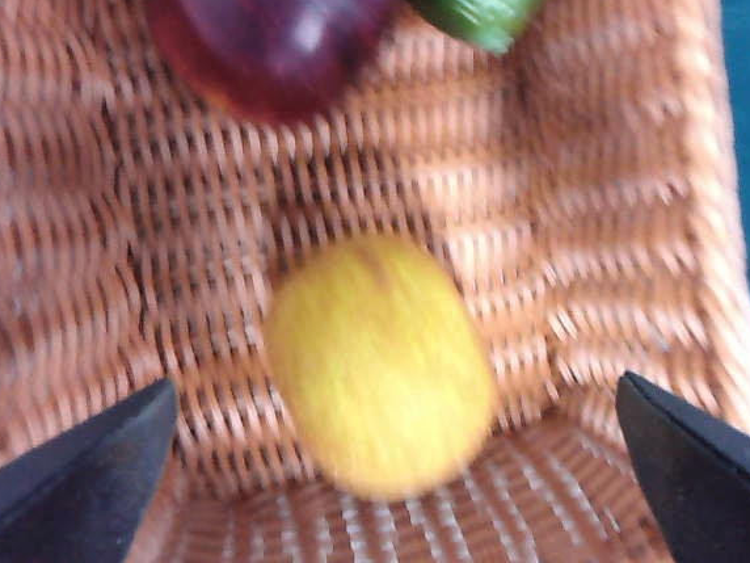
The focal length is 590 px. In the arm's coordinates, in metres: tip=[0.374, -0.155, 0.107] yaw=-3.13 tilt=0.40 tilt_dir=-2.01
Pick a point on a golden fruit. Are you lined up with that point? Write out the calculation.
Golden fruit: pixel (378, 365)
Spot straight below the gripper: (385, 367)
Offset right in the picture ≈ -0.002 m
Offset up in the picture ≈ 0.000 m
Picture right, in the arm's axes = (cos(yaw), sin(yaw)) = (cos(-3.13), sin(-3.13)) = (-1.000, -0.012)
Picture up, in the arm's axes = (-sin(yaw), cos(yaw)) = (0.012, -1.000)
Move = offset right × picture right + offset up × picture up = -0.002 × (-1.000, -0.012) + 0.000 × (0.012, -1.000) = (0.002, 0.000) m
Target = tip + move = (0.374, -0.155) + (0.002, 0.000) = (0.376, -0.155) m
Distance to move = √(0.002² + 0.000²) = 0.002 m
Lined up (within 0.02 m)? 0.002 < 0.02, so yes
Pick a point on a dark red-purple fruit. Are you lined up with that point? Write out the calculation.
Dark red-purple fruit: pixel (276, 13)
Spot straight below the gripper: (385, 367)
Offset right in the picture ≈ -0.025 m
Offset up in the picture ≈ 0.081 m
Picture right, in the arm's axes = (cos(yaw), sin(yaw)) = (cos(-3.13), sin(-3.13)) = (-1.000, -0.012)
Picture up, in the arm's axes = (-sin(yaw), cos(yaw)) = (0.012, -1.000)
Move = offset right × picture right + offset up × picture up = -0.025 × (-1.000, -0.012) + 0.081 × (0.012, -1.000) = (0.026, -0.081) m
Target = tip + move = (0.374, -0.155) + (0.026, -0.081) = (0.400, -0.236) m
Distance to move = √(0.026² + (-0.081)²) = 0.085 m
Lined up (within 0.02 m)? 0.085 ≥ 0.02, so no
